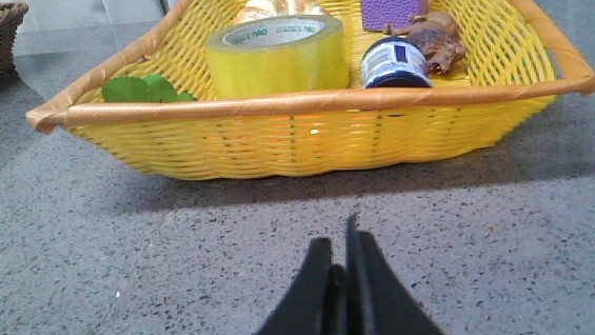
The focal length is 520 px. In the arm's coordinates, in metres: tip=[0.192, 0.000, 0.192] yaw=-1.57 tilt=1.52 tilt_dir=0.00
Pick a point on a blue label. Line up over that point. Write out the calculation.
Blue label: pixel (395, 65)
Where the gripper would land: below the picture
Offset right in the picture ~ 0.032 m
Offset up in the picture ~ 0.213 m
Picture right, in the arm's axes = (cos(yaw), sin(yaw)) = (cos(-1.57), sin(-1.57)) = (0.001, -1.000)
Picture up, in the arm's axes = (-sin(yaw), cos(yaw)) = (1.000, 0.001)
Move = offset right * picture right + offset up * picture up = 0.032 * (0.001, -1.000) + 0.213 * (1.000, 0.001) = (0.213, -0.032) m
Target = tip + move = (0.192, 0.000) + (0.213, -0.032) = (0.405, -0.032) m
Distance to move = sqrt(0.213**2 + (-0.032)**2) = 0.215 m
Already lined up (within 0.02 m)? 0.215 >= 0.02, so no
